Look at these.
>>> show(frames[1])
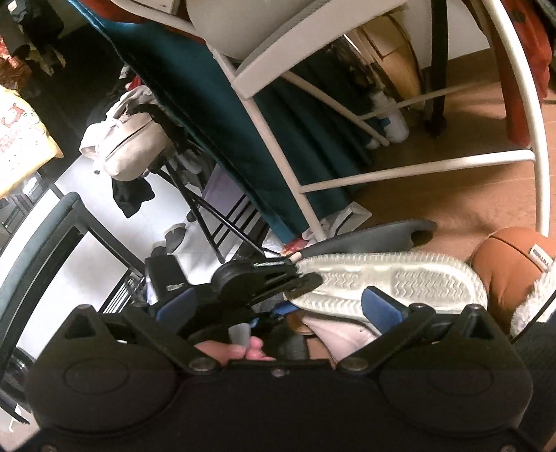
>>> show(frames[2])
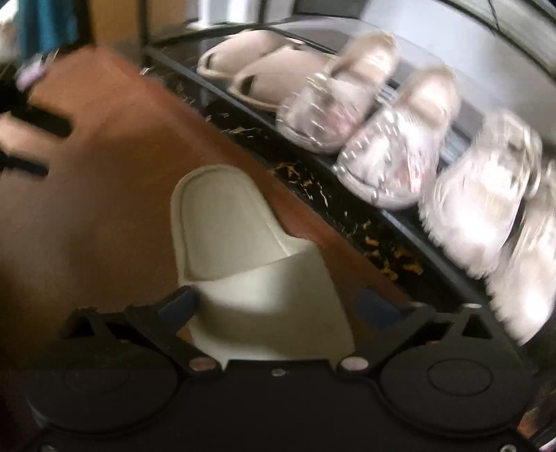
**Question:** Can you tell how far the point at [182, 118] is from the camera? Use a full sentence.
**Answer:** In this image, the depth of the point at [182, 118] is roughly 299 mm.

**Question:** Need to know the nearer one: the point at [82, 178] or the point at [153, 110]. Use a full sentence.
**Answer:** Of the point at [82, 178] and the point at [153, 110], the shallower in depth is the point at [82, 178].

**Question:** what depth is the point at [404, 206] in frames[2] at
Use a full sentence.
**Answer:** Looking through the camera, the point at [404, 206] in frames[2] is about 173 mm away.

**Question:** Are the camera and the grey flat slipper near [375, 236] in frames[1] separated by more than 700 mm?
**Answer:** no

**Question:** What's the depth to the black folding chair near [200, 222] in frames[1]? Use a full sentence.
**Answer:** Looking through the camera, the black folding chair near [200, 222] in frames[1] is about 745 mm away.

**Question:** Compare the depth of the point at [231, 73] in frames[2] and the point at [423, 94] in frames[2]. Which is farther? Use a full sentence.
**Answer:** Between the point at [231, 73] in frames[2] and the point at [423, 94] in frames[2], the one lying at greater depth is the point at [231, 73] in frames[2].

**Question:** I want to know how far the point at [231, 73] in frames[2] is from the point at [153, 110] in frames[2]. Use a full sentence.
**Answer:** A string stretched from the point at [231, 73] in frames[2] to the point at [153, 110] in frames[2] would measure 128 mm.

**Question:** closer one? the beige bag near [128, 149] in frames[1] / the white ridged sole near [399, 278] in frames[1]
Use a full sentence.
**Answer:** Between the beige bag near [128, 149] in frames[1] and the white ridged sole near [399, 278] in frames[1], the one closer to the camera is the white ridged sole.

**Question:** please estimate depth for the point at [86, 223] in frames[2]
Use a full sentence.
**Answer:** The distance from the camera to the point at [86, 223] in frames[2] is 200 mm.

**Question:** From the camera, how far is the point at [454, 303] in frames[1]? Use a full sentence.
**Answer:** The range from the camera to the point at [454, 303] in frames[1] is 224 mm.

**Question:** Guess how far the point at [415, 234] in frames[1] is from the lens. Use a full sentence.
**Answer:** The camera sees the point at [415, 234] in frames[1] at a depth of 378 mm.

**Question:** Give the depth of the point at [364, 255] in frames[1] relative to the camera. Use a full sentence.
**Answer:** The point at [364, 255] in frames[1] appears at a camera distance of 304 mm.

